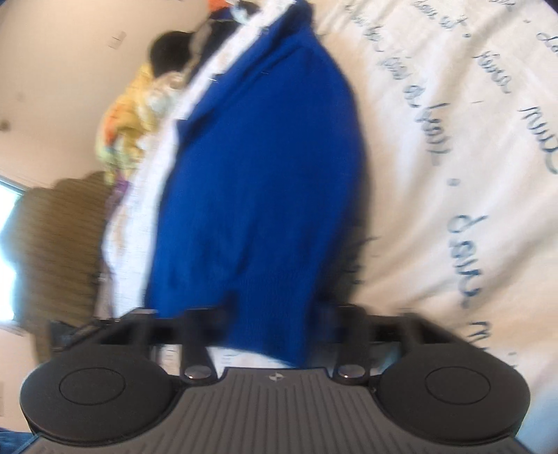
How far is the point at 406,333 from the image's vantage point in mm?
72

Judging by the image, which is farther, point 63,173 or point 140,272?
point 63,173

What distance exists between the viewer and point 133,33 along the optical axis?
153.0 cm

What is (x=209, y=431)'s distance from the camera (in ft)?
0.12

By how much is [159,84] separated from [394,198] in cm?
112.1

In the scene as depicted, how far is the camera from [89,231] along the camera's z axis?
4.918ft

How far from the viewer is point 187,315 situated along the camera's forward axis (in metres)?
0.09

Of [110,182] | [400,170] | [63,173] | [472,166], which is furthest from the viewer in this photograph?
[63,173]

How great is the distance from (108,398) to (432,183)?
16.4 cm

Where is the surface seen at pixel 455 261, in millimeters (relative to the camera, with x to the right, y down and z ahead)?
(88, 13, 105)

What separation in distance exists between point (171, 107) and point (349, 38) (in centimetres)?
90.6

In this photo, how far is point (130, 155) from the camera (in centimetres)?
104.3

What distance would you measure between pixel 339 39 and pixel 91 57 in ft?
8.47

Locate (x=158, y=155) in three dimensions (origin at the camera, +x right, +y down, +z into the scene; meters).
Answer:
(-0.382, -0.257, 0.758)

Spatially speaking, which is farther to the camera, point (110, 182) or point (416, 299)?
point (110, 182)

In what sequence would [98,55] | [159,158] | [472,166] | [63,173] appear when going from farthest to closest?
[63,173] > [98,55] > [159,158] > [472,166]

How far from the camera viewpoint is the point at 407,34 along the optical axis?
0.16 metres

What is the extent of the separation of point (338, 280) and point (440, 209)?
0.07 meters

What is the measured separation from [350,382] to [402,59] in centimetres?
22.7

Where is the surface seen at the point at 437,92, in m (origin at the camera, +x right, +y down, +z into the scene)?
(0.109, -0.096, 0.132)

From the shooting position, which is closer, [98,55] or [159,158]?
[159,158]

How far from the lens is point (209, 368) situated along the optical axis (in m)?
0.06

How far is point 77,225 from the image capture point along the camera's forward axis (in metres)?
1.45
